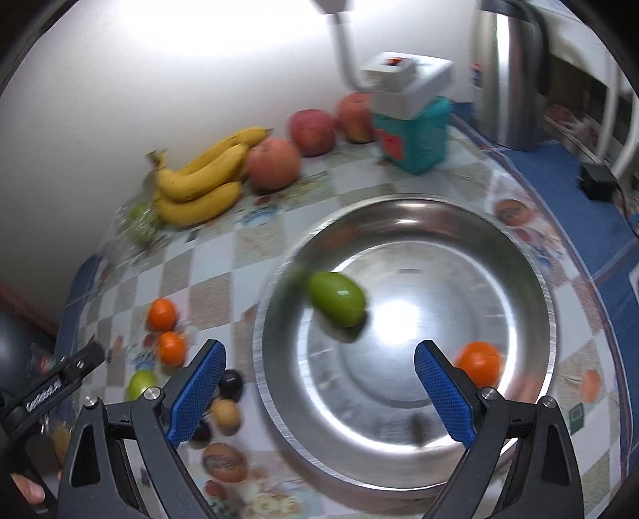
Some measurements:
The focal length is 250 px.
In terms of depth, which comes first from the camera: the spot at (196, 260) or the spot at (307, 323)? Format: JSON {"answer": "spot at (307, 323)"}
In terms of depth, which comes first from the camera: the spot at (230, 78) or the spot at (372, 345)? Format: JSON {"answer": "spot at (372, 345)"}
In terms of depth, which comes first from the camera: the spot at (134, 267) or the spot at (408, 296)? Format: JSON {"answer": "spot at (408, 296)"}
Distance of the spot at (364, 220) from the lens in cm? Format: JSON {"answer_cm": 21.7}
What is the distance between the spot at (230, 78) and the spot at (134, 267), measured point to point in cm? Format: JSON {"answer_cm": 36.3}
